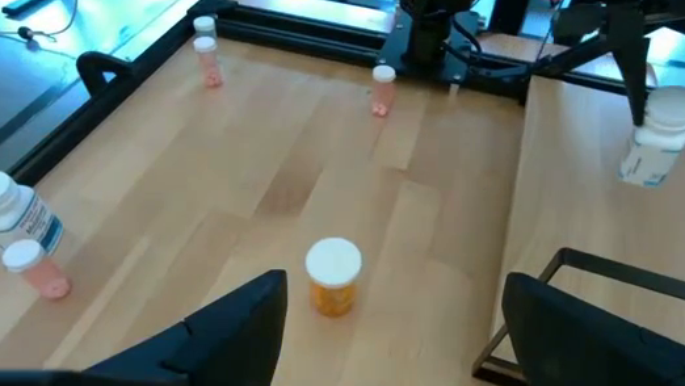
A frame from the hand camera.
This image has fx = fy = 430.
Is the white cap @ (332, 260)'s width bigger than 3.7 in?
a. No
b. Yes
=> a
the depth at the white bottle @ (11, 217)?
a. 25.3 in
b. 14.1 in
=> b
